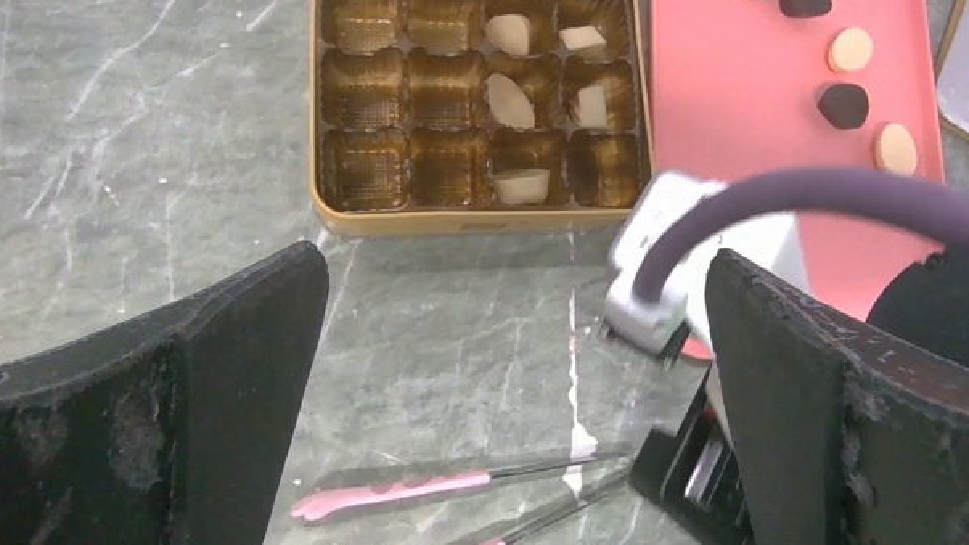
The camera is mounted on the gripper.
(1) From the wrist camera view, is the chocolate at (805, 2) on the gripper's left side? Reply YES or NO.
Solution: NO
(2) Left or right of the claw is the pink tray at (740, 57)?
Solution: right
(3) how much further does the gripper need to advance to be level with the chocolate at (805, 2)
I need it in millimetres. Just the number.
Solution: 320
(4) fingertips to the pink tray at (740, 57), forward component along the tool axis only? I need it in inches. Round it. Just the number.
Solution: 11
